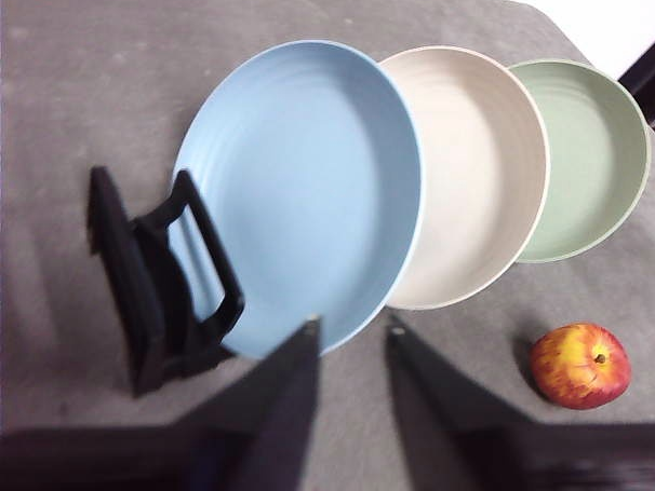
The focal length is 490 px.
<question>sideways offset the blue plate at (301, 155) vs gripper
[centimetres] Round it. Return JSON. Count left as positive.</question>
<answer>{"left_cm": 4}</answer>
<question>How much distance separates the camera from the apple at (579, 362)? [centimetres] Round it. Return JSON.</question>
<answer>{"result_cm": 41}</answer>
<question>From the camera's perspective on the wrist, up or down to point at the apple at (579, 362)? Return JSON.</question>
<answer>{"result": "down"}</answer>
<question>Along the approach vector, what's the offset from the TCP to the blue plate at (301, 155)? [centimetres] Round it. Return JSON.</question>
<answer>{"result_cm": 22}</answer>
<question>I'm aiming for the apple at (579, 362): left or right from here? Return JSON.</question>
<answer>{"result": "right"}</answer>
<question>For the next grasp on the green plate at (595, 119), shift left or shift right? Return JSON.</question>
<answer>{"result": "right"}</answer>
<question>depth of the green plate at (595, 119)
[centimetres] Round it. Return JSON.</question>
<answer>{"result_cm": 48}</answer>
